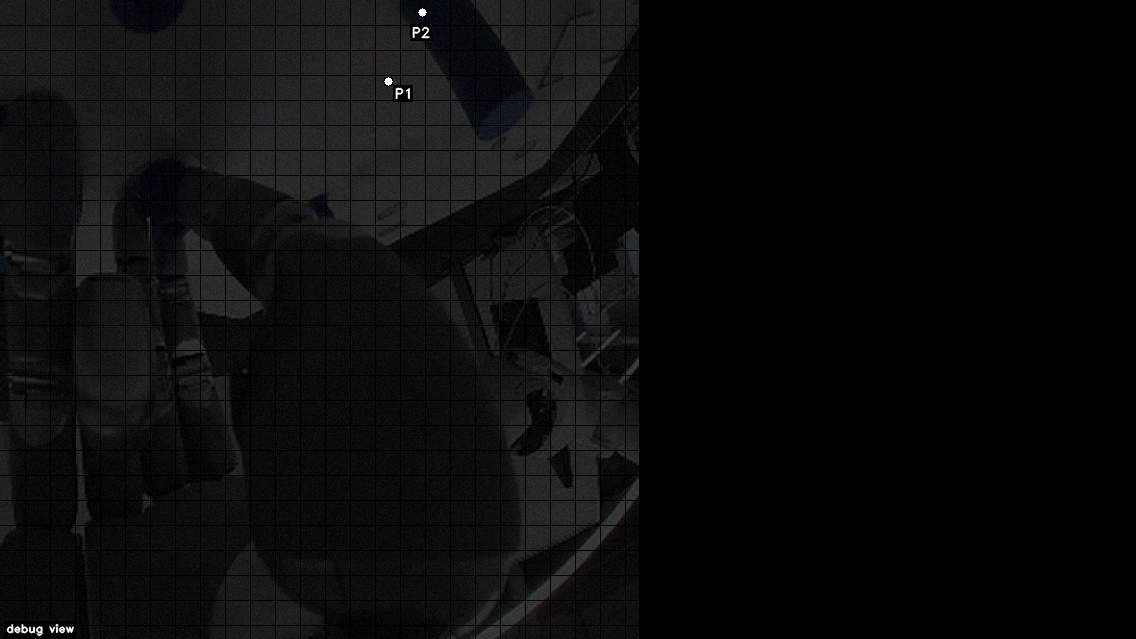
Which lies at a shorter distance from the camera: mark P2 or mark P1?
Mark P2
